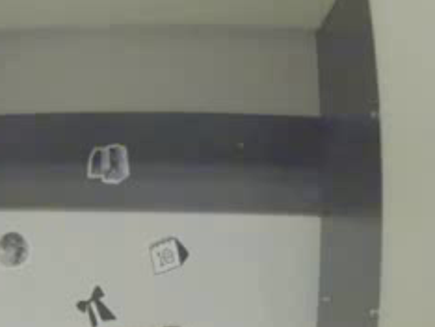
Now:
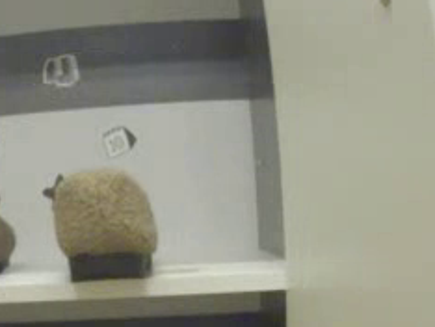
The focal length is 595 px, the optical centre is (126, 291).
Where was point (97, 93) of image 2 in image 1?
[148, 194]
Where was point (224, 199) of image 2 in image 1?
out of view
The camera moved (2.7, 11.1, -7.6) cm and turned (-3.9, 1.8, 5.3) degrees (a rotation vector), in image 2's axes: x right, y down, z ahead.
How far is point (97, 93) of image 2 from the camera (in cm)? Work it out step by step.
Match in image 1: (148, 194)
Lens distortion: too large to triangulate
Estimated depth ≈ 68.7 cm
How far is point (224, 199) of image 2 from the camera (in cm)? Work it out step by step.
Match in image 1: out of view, so can't triangulate
Estimated depth ≈ 69.4 cm
